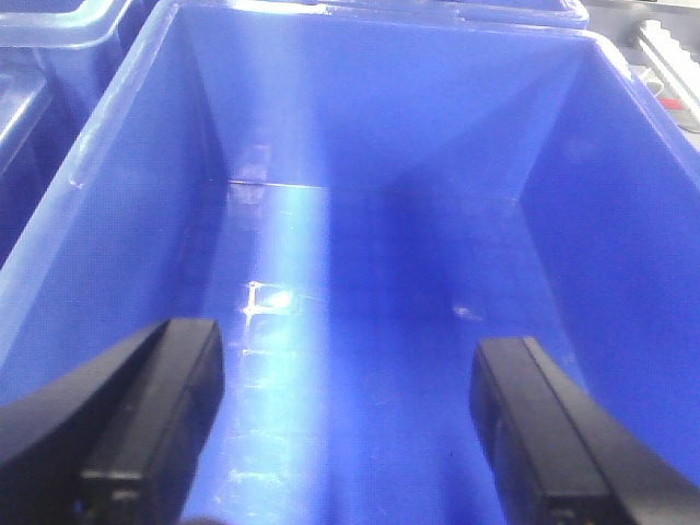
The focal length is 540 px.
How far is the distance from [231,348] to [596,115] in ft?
1.052

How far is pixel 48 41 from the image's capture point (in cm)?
32.3

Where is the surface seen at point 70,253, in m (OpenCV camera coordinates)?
(-0.116, 0.007, 0.237)

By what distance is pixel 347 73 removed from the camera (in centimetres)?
44.3

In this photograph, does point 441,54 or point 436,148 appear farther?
point 436,148

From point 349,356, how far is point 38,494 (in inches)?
13.03

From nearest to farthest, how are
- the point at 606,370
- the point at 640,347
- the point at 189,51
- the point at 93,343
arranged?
the point at 93,343 → the point at 640,347 → the point at 606,370 → the point at 189,51

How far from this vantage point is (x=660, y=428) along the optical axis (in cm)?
31.4

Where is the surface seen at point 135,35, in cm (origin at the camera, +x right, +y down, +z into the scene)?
(-14.1, -14.1, 38.0)

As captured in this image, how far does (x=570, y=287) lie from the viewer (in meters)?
0.425

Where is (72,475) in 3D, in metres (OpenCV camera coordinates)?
(-0.037, 0.033, 0.076)

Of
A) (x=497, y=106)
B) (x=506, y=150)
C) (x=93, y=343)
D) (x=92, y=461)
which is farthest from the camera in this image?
(x=506, y=150)

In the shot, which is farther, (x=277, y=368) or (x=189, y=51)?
(x=189, y=51)

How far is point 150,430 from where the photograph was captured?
85 millimetres

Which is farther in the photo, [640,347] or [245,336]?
[245,336]

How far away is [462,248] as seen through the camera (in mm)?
481

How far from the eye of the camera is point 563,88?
45.2 cm

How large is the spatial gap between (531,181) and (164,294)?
13.39 inches

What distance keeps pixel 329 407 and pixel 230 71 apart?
0.897 feet

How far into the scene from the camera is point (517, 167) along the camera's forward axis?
50.7cm

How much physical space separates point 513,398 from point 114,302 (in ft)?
0.804

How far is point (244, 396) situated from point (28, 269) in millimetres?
182

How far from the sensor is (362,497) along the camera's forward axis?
32.2 centimetres
